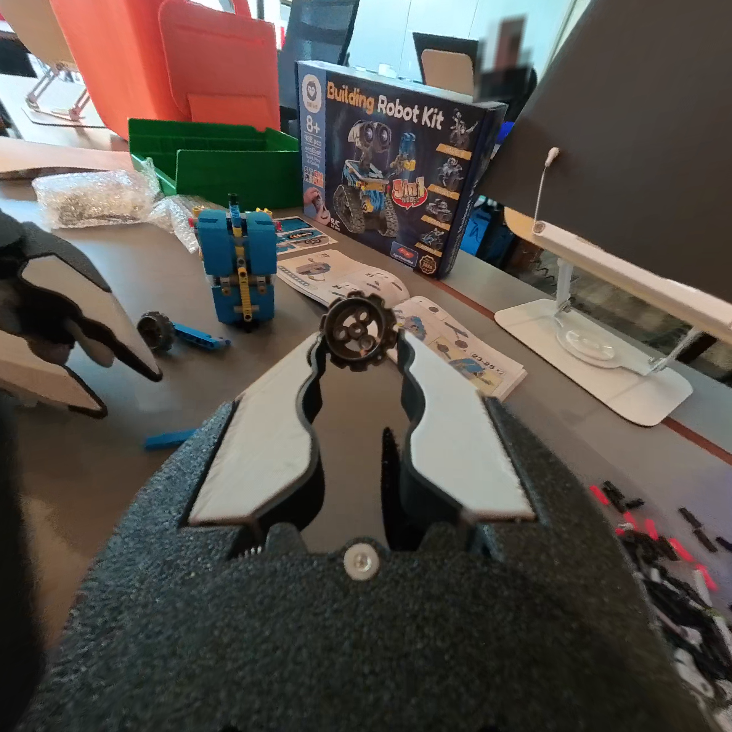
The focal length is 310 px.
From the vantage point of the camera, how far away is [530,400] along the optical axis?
13.37 inches

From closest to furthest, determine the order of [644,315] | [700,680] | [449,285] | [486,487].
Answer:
[486,487], [700,680], [449,285], [644,315]

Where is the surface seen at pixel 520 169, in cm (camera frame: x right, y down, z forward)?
(18.9, -24.0, 37.4)

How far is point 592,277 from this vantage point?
2517mm

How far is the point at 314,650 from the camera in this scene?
0.138ft

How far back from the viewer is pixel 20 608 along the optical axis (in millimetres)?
153

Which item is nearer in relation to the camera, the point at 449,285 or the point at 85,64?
the point at 449,285

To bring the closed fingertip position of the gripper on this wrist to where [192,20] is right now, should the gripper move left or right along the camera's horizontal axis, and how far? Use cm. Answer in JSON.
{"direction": "left", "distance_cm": 29.9}

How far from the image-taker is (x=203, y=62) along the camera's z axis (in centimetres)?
57.3

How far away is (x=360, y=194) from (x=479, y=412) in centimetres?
52.5

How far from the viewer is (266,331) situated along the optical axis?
35.2 centimetres

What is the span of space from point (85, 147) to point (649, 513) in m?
1.179

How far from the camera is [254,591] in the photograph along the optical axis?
0.157 ft

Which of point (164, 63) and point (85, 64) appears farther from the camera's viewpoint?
point (85, 64)

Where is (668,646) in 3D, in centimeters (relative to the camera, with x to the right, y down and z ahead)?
(18.7, 17.4, 19.0)

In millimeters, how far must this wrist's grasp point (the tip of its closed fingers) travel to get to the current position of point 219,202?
536

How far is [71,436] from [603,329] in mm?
638

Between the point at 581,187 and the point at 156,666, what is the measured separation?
448 mm

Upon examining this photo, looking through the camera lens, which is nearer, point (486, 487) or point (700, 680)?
point (486, 487)

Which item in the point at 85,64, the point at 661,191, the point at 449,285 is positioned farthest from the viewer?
the point at 85,64

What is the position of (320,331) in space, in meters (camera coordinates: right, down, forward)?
(-0.022, -0.017, 0.149)

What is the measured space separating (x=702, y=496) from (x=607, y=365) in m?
0.168

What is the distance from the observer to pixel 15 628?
14.7 centimetres

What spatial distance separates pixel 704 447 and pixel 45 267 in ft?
1.938

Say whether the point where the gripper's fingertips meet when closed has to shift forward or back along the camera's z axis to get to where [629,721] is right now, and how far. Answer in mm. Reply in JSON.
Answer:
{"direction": "back", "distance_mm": 116}

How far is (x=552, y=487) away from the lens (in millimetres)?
68

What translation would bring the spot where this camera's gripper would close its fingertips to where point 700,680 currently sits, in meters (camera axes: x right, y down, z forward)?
(0.193, 0.196, 0.024)
